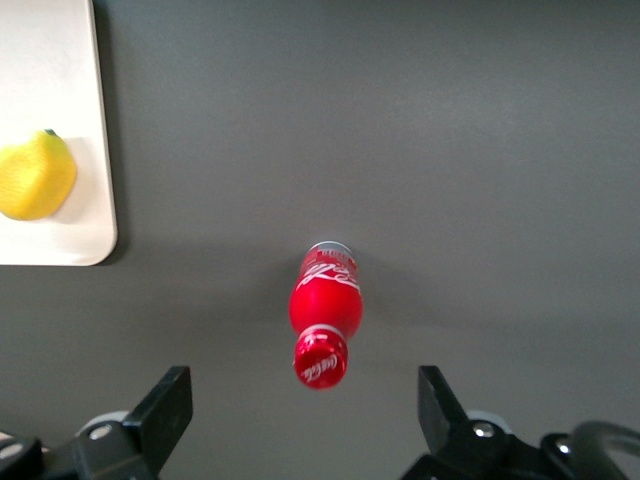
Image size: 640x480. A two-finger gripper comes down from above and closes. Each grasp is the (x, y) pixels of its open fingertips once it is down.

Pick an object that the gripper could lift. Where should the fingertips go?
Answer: [[281, 323], [366, 331]]

